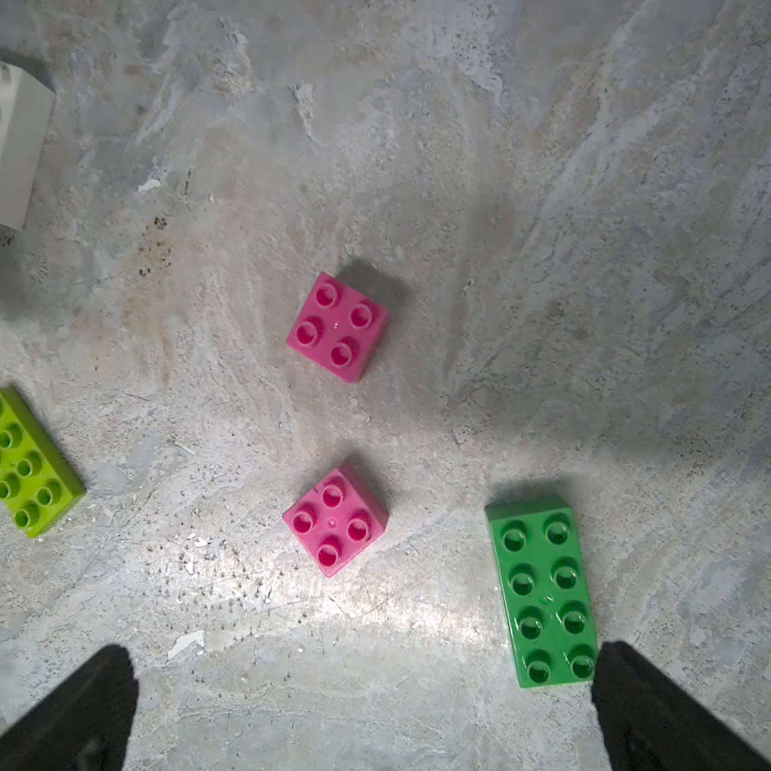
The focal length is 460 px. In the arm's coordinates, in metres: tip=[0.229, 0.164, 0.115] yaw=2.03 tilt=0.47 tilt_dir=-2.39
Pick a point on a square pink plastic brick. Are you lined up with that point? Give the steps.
Square pink plastic brick: pixel (338, 516)
Going straight down, the gripper lands at: (396, 524)
Error right in the image ~ -0.023 m
Error up in the image ~ 0.008 m
Image right, in the arm's axes = (cos(yaw), sin(yaw)) = (cos(2.03), sin(2.03)) = (-0.443, 0.896)
Image up, in the arm's axes = (-sin(yaw), cos(yaw)) = (-0.896, -0.443)
Move = error right * image right + error up * image up = -0.023 * (-0.443, 0.896) + 0.008 * (-0.896, -0.443) = (0.003, -0.024) m
New position = tip + move = (0.229, 0.164) + (0.003, -0.024) = (0.232, 0.140) m
Distance to move = sqrt(0.003**2 + (-0.024)**2) = 0.024 m
Lined up (within 0.02 m)? 0.024 >= 0.02, so no
